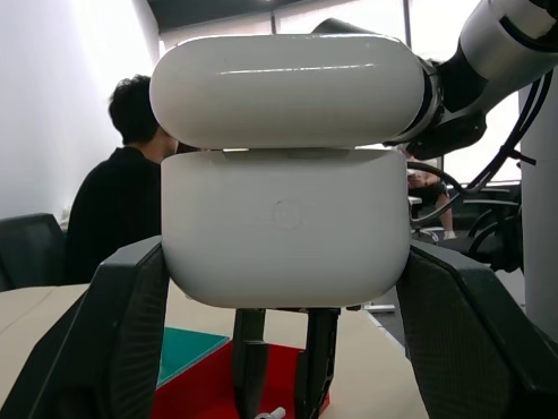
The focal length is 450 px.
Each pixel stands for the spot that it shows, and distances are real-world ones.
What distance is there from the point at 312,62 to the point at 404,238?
0.039 metres

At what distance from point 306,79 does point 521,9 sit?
0.935 ft

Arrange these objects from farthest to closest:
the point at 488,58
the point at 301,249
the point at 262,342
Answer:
the point at 488,58, the point at 262,342, the point at 301,249

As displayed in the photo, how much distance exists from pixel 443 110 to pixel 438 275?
0.305 metres

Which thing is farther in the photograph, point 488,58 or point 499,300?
point 488,58

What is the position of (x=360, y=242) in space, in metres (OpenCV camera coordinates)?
(0.015, 0.007, 0.087)

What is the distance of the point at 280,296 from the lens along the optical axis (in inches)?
3.50

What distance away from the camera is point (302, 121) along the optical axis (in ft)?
0.263

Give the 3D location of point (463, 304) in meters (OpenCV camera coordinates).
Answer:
(0.029, 0.015, 0.070)

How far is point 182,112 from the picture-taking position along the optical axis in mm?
80

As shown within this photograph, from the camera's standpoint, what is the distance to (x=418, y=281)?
9.1 centimetres

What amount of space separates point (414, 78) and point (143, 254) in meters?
0.060

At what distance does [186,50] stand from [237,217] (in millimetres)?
32

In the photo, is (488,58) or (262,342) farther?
(488,58)

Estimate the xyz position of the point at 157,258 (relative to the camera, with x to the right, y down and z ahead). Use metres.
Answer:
(-0.025, 0.010, 0.090)

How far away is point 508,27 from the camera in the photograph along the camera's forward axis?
30.6 cm

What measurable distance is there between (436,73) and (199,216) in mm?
316

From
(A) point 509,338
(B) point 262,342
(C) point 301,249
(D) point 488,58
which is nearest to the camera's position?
(A) point 509,338

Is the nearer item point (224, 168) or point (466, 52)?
point (224, 168)

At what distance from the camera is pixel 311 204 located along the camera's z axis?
0.287 ft

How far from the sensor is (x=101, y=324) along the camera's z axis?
0.064 metres

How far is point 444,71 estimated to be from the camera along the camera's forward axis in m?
0.355

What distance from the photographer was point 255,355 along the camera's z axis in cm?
21.7
